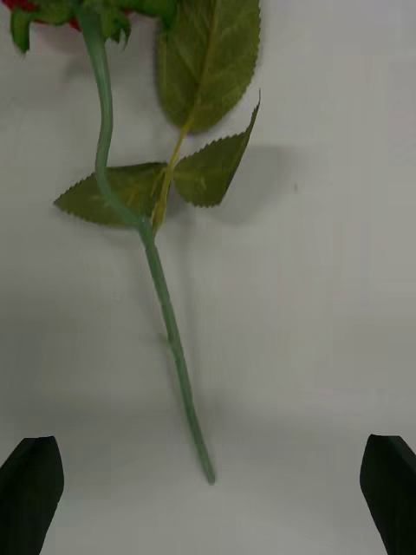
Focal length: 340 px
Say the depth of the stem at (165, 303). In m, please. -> Roughly 0.179 m
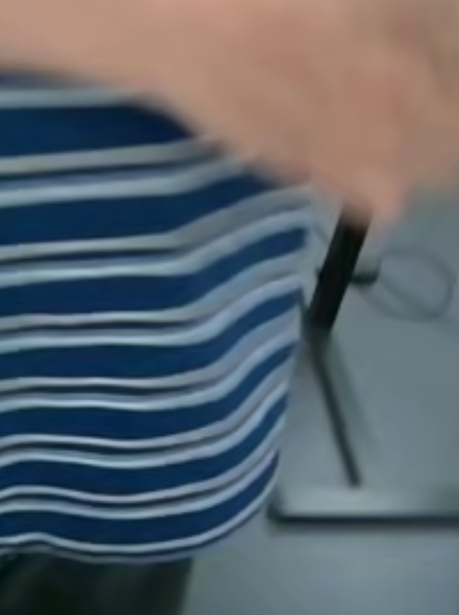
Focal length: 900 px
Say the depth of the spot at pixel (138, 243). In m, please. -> Roughly 0.384 m
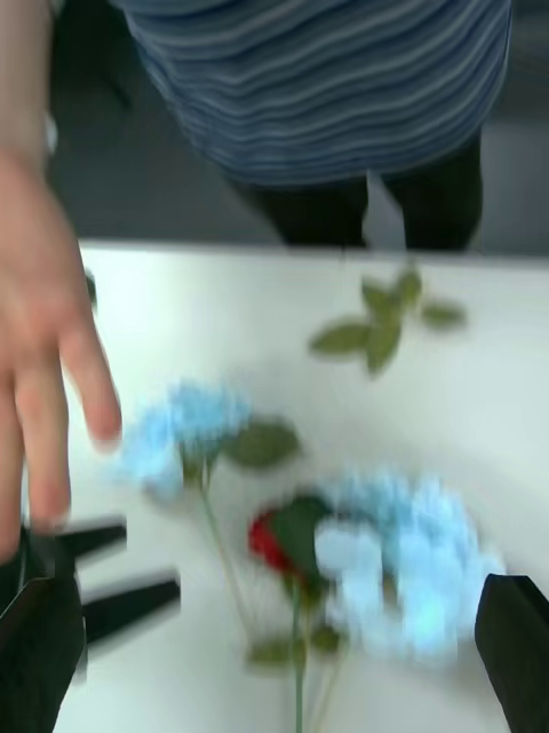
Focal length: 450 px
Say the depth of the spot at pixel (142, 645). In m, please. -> Roughly 0.487 m
